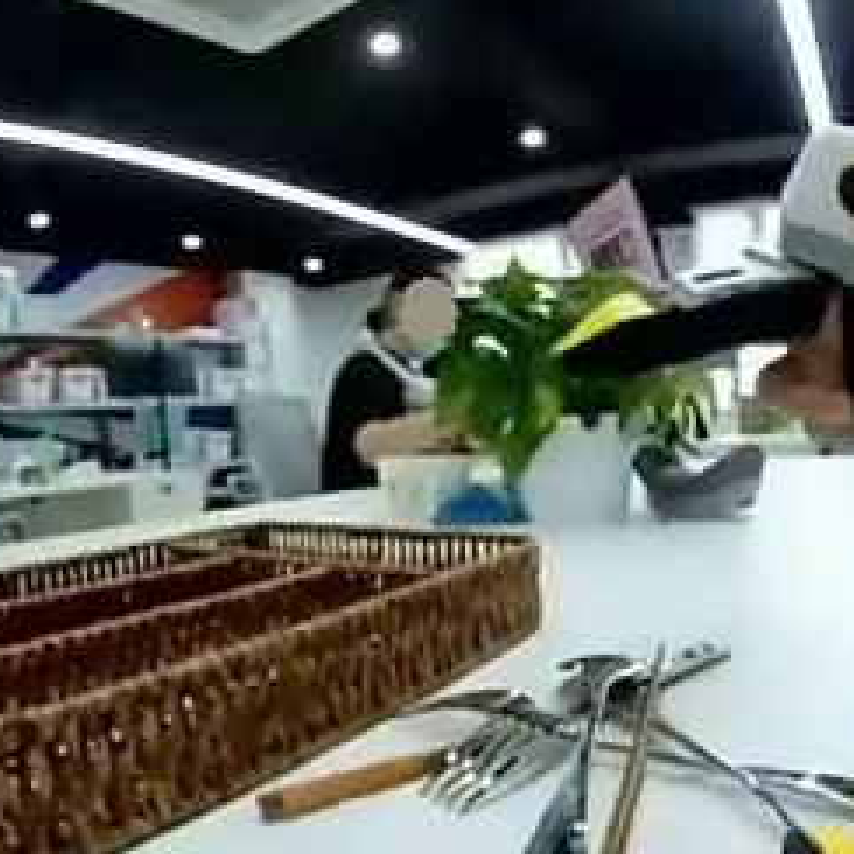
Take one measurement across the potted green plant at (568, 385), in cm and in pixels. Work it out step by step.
True size ≈ 25.6 cm
Edges: (479, 285), (628, 452)
Size in pixels = sqrt((628 - 479)^2 + (452 - 285)^2) = 224 px
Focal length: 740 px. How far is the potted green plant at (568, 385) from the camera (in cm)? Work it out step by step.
Distance from the camera = focal length * true size / size in pixels = 740 * 25.6 / 224 = 84.6 cm
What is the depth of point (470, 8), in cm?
269.4
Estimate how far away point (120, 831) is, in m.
0.197
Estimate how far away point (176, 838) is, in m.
0.207
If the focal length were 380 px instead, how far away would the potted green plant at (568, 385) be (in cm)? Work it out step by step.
Distance from the camera = focal length * true size / size in pixels = 380 * 25.6 / 224 = 43.4 cm
